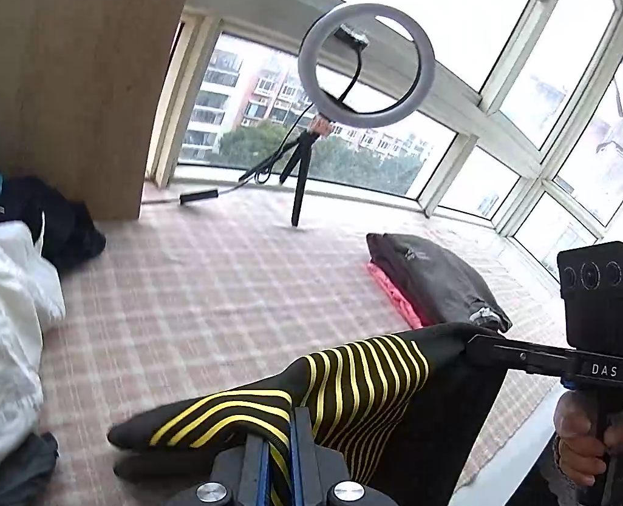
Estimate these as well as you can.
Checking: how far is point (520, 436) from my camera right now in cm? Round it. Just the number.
51

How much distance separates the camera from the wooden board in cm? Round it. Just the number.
31

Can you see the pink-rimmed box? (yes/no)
no

